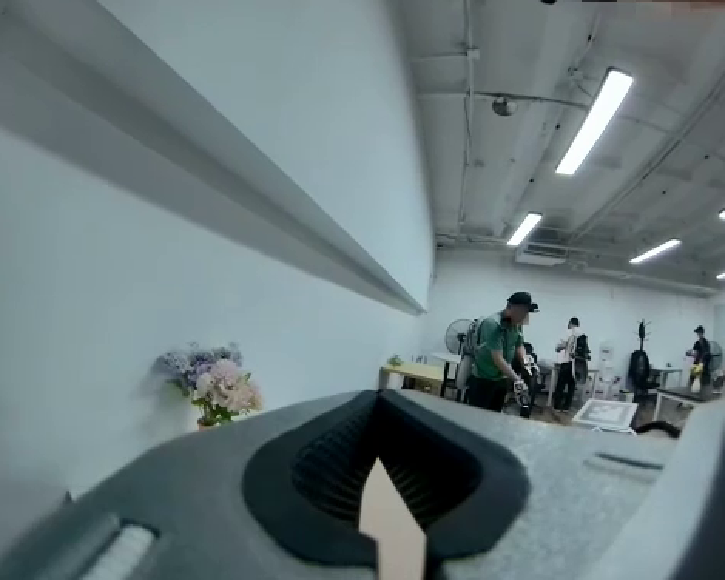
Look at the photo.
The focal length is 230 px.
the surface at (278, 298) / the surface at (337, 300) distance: 0.45 m
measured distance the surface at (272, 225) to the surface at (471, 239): 4.52 m
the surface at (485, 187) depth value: 2.97 m
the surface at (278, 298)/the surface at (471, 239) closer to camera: The surface at (278, 298)
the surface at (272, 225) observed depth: 0.71 m
